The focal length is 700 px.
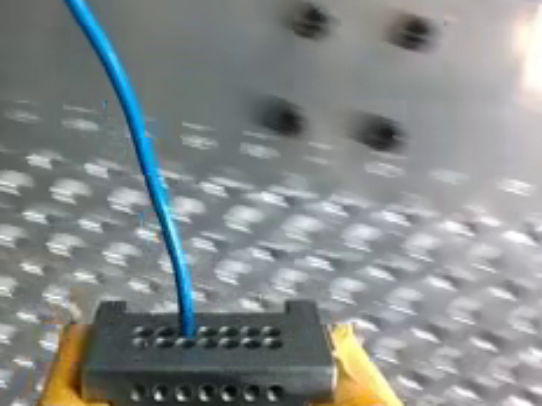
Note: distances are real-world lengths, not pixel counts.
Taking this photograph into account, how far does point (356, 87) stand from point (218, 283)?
0.079 meters

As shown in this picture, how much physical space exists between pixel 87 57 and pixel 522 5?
0.127 m

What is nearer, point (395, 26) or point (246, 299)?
point (395, 26)

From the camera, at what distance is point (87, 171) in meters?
0.229

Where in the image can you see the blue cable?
(134, 124)

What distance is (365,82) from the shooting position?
0.219 meters

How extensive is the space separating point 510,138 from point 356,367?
12.7cm

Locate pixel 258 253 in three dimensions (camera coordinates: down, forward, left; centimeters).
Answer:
(1.7, 23.8, 0.4)

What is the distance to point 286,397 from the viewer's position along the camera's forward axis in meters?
0.112

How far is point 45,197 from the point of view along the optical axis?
23.2 cm

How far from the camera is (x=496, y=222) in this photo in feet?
0.763

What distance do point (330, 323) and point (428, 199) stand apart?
0.178ft

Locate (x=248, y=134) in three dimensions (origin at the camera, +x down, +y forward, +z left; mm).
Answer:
(-22, 225, 7)

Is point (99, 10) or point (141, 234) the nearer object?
point (99, 10)

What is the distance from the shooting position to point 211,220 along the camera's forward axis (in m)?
0.234

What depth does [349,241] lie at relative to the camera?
235mm

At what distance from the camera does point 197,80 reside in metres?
0.219

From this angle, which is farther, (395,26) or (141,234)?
(141,234)
